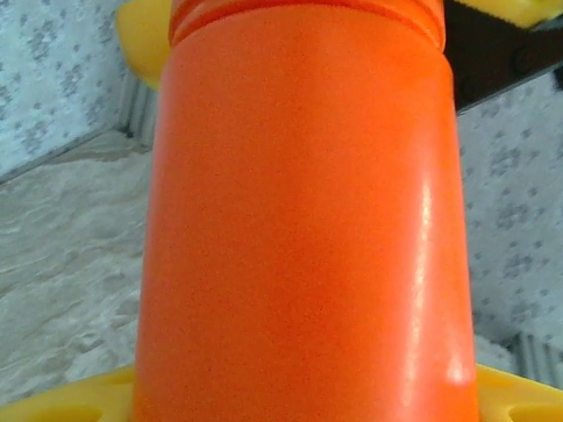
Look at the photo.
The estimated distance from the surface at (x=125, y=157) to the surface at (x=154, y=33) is 24.4 in.
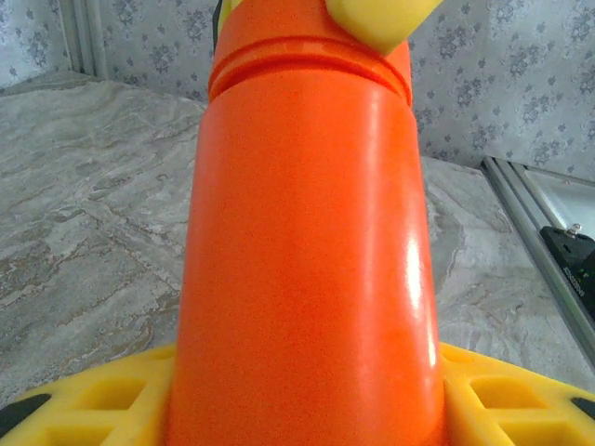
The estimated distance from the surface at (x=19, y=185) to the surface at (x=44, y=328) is 7.1 in.
